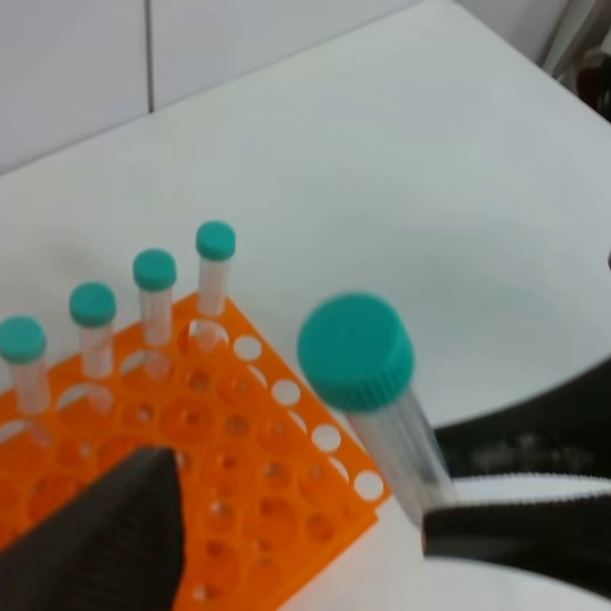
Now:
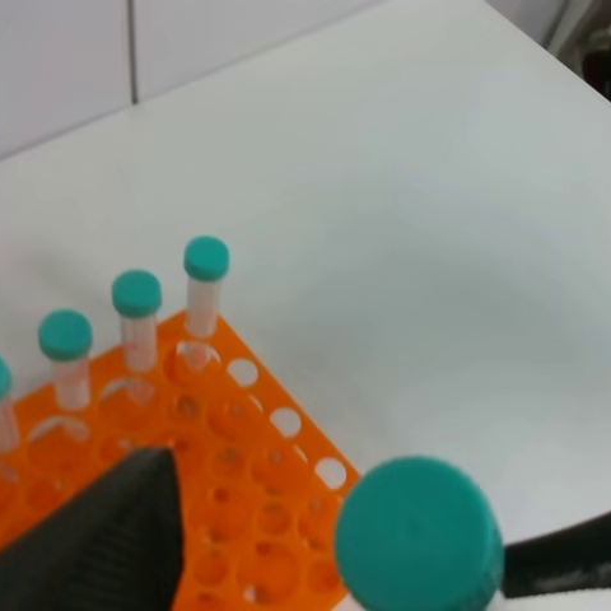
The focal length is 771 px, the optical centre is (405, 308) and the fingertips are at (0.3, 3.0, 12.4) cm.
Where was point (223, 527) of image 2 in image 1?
[231, 489]
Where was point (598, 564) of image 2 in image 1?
[519, 435]
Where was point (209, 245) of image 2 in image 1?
[218, 227]
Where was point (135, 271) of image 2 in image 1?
[153, 250]
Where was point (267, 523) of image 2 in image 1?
[270, 481]
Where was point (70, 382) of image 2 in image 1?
[96, 351]
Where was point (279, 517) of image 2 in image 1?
[280, 476]
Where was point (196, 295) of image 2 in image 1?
[207, 276]
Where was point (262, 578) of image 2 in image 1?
[266, 534]
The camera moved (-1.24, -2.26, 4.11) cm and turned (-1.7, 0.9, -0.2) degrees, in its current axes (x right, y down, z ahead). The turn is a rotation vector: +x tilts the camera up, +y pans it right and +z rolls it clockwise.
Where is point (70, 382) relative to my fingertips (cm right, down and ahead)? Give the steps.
Same point in image 1: (96, 351)
Lens distortion: small
With the camera's turn undone = (96, 351) rotated by (1.7, -0.9, 0.2) degrees = (82, 327)
Parallax in y = 327 - 382 = -55 px
Pixels from centre = 327 - 308 = 19 px
Depth = (focal length * move down - pixels from centre * move ahead) / parallax = (771 * (-2.26) - 19 * 4.11) / (-55) = (-1742.46 - 78.09) / (-55) = -1820.55 / (-55) = 33.1 cm
Right of the camera ~ -14.2 cm
Down from the camera ~ 3.2 cm
Offset = (right, down, depth) - fingertips = (-14.2, 3.2, 33.1) - (0.3, 3.0, 12.4) = (-14.5, 0.2, 20.7) cm
Between the fingers? no
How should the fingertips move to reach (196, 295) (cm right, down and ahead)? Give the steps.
Same point in image 1: (207, 276)
Lens distortion: small
With the camera's turn undone = (207, 276) rotated by (1.7, -0.9, 0.2) degrees = (194, 252)
Parallax in y = 252 - 295 = -43 px
Pixels from centre = 252 - 308 = -56 px
Depth = (focal length * move down - pixels from centre * move ahead) / parallax = (771 * (-2.26) - (-56) * 4.11) / (-43) = (-1742.46 - (-230.16)) / (-43) = -1512.3 / (-43) = 35.2 cm
Right of the camera = (x - centre x) * depth / focal length = (196 - 405) * 35.2 / 771 = -9.5 cm
Down from the camera = (y - centre y) * depth / focal length = (295 - 308) * 35.2 / 771 = -0.6 cm
Offset = (right, down, depth) - fingertips = (-9.5, -0.6, 35.2) - (0.3, 3.0, 12.4) = (-9.8, -3.6, 22.8) cm
Between the fingers? no
